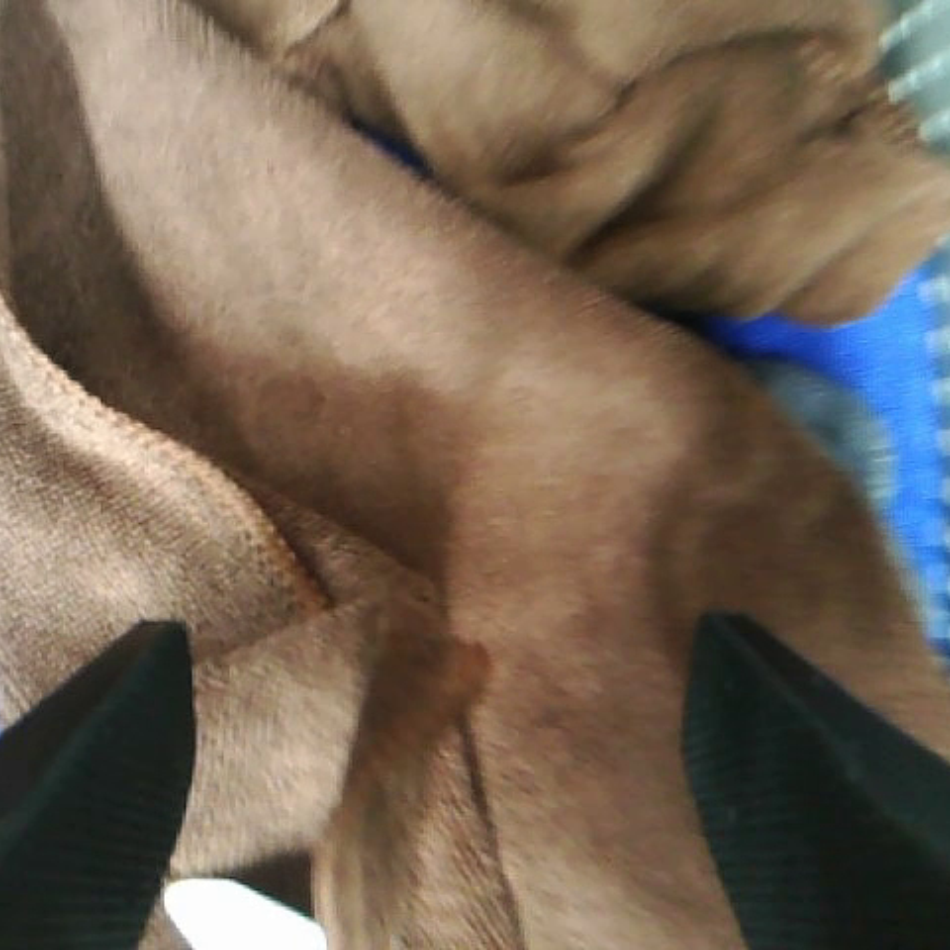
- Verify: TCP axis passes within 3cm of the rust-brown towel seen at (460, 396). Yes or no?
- Yes
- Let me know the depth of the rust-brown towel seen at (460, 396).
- Roughly 17.4cm
